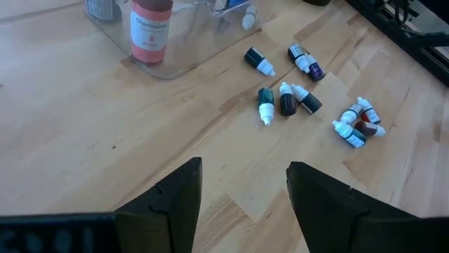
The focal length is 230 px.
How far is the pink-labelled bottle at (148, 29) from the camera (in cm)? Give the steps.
Actual span ≈ 3.6 cm
Edges: (130, 28), (168, 32)
Span in pixels = sqrt((168 - 130)^2 + (32 - 28)^2) = 38 px
Depth = focal length * actual span / span in pixels = 230 * 3.6 / 38 = 21.8 cm
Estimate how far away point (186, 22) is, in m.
0.309
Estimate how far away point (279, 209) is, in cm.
22.9
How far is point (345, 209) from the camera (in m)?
0.064
